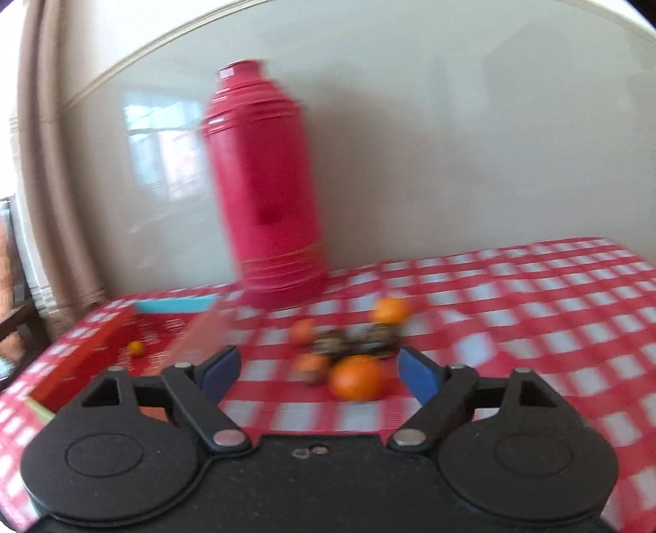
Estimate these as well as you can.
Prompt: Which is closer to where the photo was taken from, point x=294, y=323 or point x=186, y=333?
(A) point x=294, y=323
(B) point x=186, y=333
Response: B

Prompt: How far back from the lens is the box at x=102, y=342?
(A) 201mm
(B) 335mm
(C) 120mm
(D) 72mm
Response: B

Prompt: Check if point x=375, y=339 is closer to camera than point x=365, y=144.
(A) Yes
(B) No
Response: A

